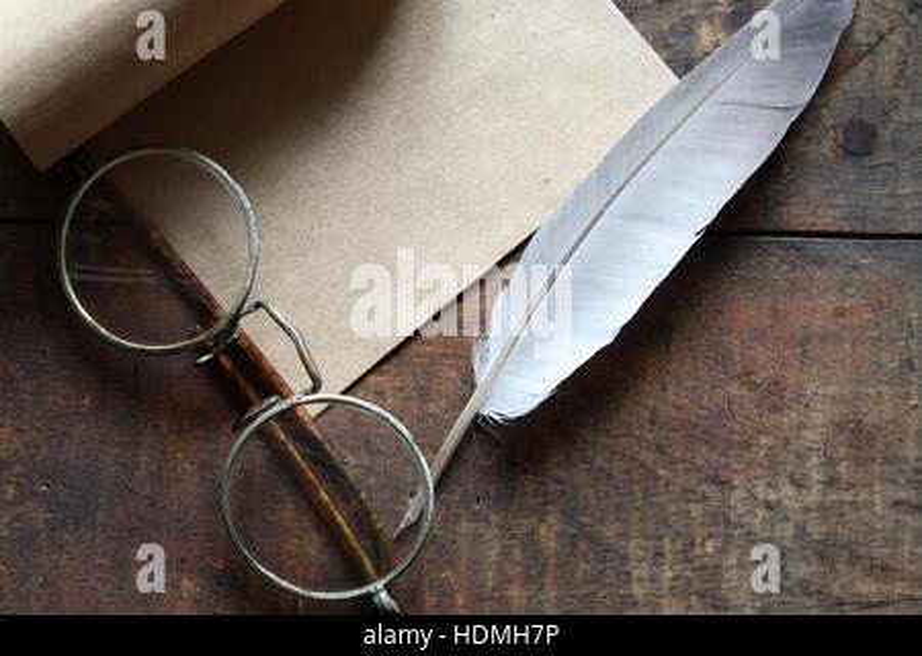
The estimated depth of the round eyeglasses from the camera is 27.3 centimeters.
The point at (62, 296) sits 27.9 centimeters from the camera.
The round eyeglasses near (283, 445) lies at a distance from the point at (62, 296) of about 5.6 centimeters.
The camera is separated from the point at (847, 89) by 28.6 centimeters.
